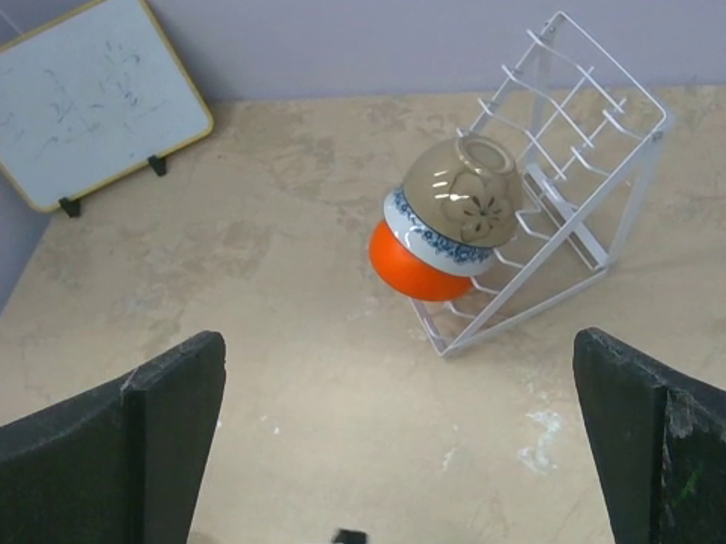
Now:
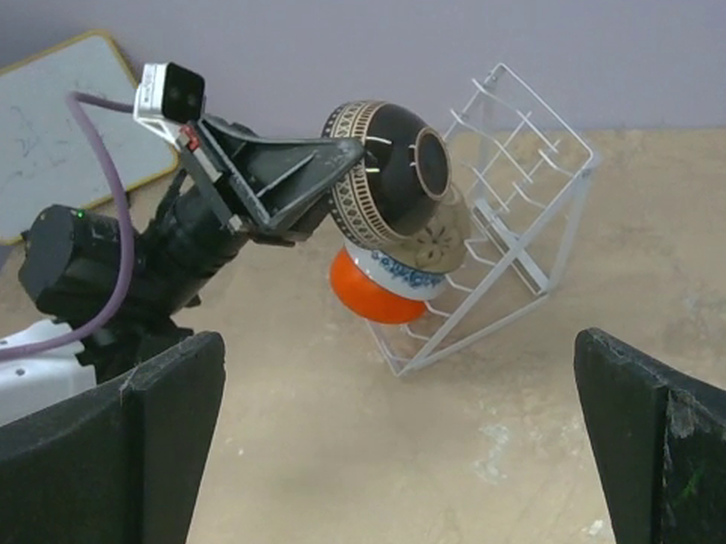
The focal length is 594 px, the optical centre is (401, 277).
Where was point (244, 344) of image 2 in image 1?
[279, 317]
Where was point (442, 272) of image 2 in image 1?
[490, 246]
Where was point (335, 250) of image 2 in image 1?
[374, 221]
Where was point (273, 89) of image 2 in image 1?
[310, 46]
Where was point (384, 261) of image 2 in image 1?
[427, 234]
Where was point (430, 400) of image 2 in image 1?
[475, 381]
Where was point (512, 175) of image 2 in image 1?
[571, 138]
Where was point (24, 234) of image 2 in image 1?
[62, 201]
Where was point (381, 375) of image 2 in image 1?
[423, 354]
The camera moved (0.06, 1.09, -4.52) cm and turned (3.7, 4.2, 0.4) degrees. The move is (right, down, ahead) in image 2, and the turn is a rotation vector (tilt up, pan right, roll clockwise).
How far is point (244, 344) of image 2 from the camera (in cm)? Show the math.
Match in image 1: (279, 317)
Lens distortion: small
Corrected for the turn = (279, 317) rotated by (-3.7, -4.2, -0.4) degrees = (232, 358)
Disparity in y = 358 - 344 = 14 px
Pixels from centre = 358 - 277 = 81 px
Depth = (focal length × move down - pixels from centre × move ahead) / disparity = (594 × 1.09 - 81 × (-4.52)) / 14 = (647.46 - (-366.12)) / 14 = 1013.58 / 14 = 72.4 cm
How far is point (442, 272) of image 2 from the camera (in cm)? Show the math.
Match in image 1: (490, 246)
Lens distortion: small
Corrected for the turn = (490, 246) rotated by (-3.7, -4.2, -0.4) degrees = (446, 284)
Disparity in y = 284 - 272 = 12 px
Pixels from centre = 284 - 277 = 7 px
Depth = (focal length × move down - pixels from centre × move ahead) / disparity = (594 × 1.09 - 7 × (-4.52)) / 12 = (647.46 - (-31.64)) / 12 = 679.1 / 12 = 56.6 cm
